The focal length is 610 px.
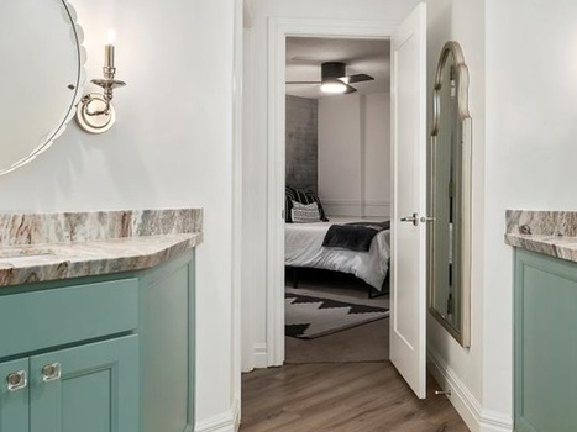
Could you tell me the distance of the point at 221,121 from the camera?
2.62 meters

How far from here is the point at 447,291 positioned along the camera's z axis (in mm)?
3429

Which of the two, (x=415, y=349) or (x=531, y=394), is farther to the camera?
(x=415, y=349)

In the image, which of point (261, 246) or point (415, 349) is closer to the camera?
point (415, 349)

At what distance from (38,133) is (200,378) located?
1.17 metres

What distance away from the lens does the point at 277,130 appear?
379 cm

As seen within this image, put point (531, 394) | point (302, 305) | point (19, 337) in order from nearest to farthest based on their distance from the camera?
point (19, 337) < point (531, 394) < point (302, 305)

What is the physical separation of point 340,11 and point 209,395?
2.42m

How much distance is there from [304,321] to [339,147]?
408 cm

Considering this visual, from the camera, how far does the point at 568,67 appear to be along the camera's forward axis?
2.32m

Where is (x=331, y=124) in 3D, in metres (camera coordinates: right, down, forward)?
(0.64, -1.32, 8.65)

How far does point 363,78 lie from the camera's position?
6878mm

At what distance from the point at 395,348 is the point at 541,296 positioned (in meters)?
1.58

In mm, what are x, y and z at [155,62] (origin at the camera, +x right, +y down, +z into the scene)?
(-509, -603, 2430)

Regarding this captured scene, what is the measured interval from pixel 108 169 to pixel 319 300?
3708 mm

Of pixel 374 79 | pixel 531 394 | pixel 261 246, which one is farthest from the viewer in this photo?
pixel 374 79

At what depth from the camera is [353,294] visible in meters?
6.03

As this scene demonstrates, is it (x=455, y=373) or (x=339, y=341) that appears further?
(x=339, y=341)

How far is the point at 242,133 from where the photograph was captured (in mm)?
3641

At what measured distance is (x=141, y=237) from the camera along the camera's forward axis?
2.36 metres

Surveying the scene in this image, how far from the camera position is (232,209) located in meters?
2.77

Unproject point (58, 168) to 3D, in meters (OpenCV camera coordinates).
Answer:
(-0.78, -0.17, 2.21)

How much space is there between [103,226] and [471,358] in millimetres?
1764
